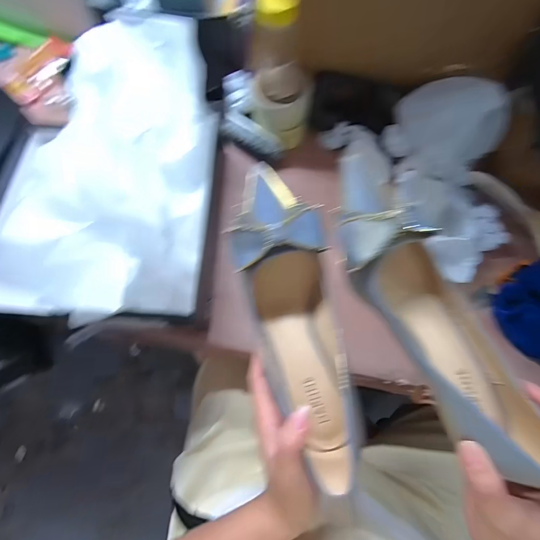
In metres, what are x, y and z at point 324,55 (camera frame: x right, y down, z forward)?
(0.079, -0.313, 0.473)

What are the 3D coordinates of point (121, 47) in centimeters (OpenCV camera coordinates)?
(-16.6, -24.9, 36.3)

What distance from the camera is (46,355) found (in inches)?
42.03

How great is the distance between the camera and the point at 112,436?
1.02 m

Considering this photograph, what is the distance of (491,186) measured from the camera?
1.481ft

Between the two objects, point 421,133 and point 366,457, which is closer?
point 366,457

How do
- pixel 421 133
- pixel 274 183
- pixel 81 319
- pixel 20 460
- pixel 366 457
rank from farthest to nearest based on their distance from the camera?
pixel 20 460 → pixel 421 133 → pixel 366 457 → pixel 81 319 → pixel 274 183

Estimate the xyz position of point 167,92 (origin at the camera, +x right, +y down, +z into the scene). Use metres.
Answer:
(-0.121, -0.208, 0.381)

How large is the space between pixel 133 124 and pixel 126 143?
25 millimetres

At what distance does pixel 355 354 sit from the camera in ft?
1.41

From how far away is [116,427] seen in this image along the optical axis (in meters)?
1.03

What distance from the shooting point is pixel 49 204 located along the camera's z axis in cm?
30.1

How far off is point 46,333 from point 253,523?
3.508 ft

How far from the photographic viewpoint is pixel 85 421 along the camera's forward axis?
1038 mm

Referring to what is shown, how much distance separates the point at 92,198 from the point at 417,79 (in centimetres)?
46.2

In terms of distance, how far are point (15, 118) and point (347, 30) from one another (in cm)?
51.1

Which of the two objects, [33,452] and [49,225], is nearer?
[49,225]

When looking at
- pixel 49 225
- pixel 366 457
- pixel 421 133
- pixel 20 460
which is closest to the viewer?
pixel 49 225

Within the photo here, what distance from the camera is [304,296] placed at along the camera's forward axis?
28.9cm

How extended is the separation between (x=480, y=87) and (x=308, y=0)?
0.835ft

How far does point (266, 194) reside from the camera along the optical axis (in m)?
0.27

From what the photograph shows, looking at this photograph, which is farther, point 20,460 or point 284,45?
point 20,460

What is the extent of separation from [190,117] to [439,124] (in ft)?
1.06
